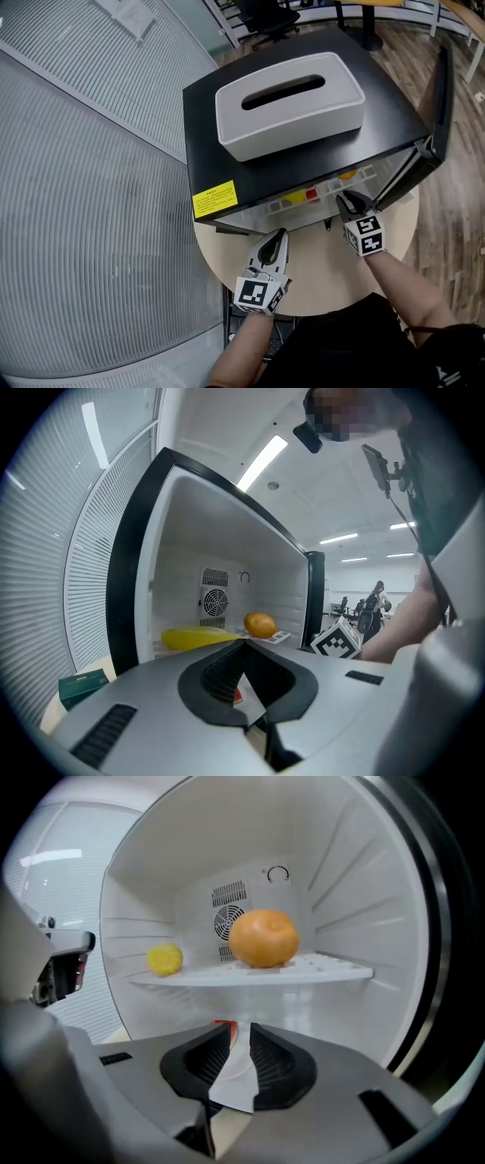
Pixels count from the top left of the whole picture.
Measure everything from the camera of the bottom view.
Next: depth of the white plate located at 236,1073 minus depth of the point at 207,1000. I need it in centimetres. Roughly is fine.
Depth difference is -18 cm.

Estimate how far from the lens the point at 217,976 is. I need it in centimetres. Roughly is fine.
I'd estimate 11 cm.

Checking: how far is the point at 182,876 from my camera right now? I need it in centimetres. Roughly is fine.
I'd estimate 23 cm.

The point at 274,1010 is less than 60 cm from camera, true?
yep

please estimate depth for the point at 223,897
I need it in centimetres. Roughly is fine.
Around 26 cm.

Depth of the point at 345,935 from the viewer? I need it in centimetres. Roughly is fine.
Somewhere near 9 cm.

